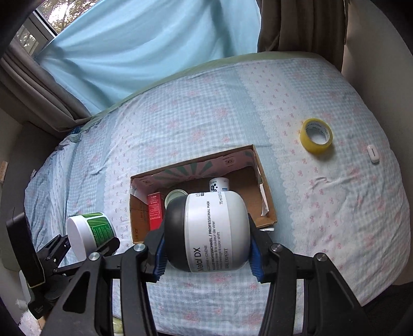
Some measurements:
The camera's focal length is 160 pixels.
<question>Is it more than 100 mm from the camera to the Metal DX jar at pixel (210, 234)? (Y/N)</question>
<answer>N.</answer>
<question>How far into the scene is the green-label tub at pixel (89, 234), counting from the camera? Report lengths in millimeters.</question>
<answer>148 mm.</answer>
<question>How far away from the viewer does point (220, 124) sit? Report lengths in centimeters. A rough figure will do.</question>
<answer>47 cm.</answer>
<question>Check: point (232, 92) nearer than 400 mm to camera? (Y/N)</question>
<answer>N.</answer>
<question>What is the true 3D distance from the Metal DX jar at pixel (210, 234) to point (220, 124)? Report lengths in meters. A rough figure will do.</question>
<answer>0.44 m.</answer>
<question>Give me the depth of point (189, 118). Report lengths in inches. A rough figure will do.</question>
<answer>20 in.</answer>
